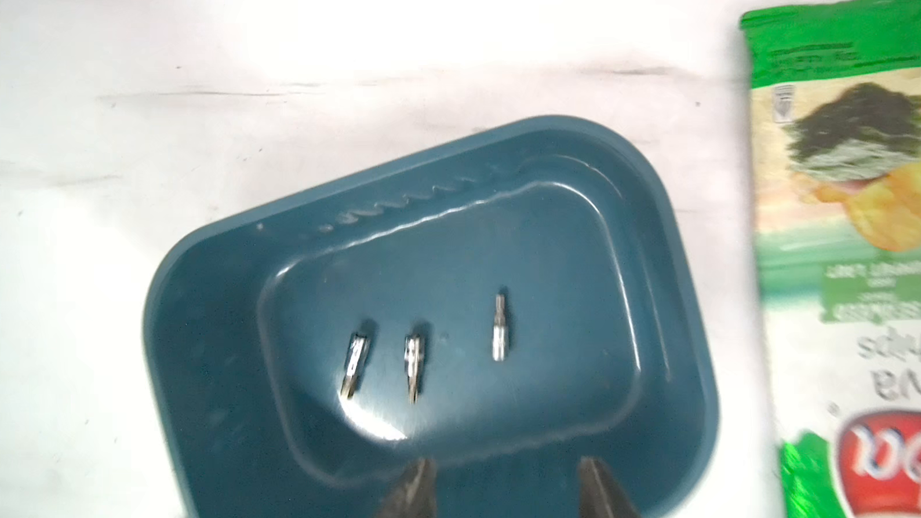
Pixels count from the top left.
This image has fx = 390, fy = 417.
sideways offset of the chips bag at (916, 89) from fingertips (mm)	189 to the right
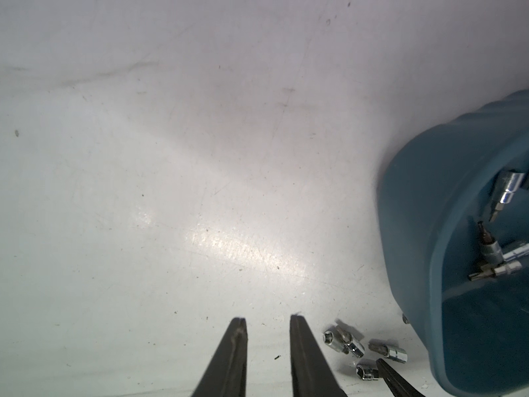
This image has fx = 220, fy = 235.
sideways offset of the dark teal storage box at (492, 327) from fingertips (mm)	169 to the right
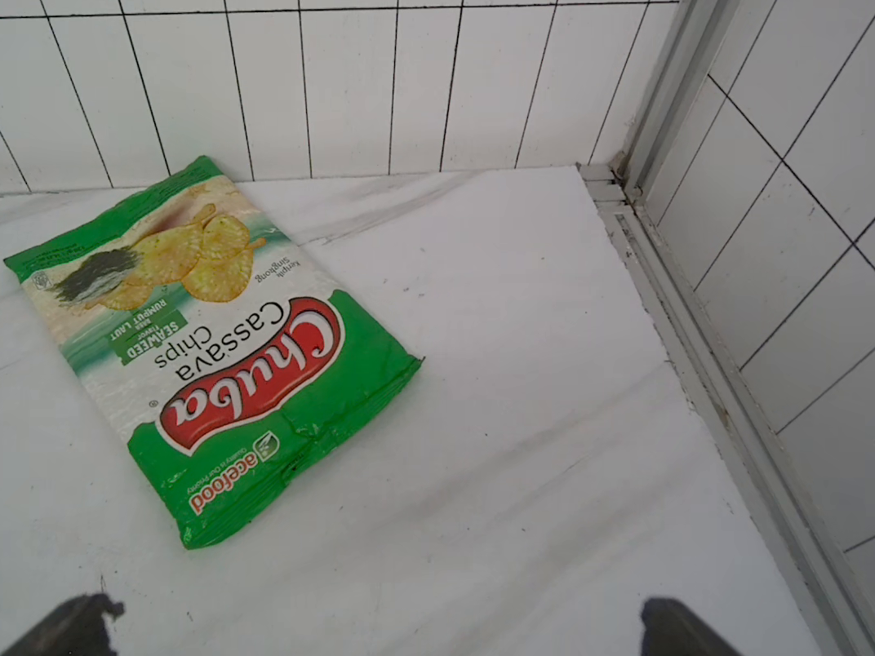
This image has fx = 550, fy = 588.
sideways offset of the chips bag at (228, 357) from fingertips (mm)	105 to the left
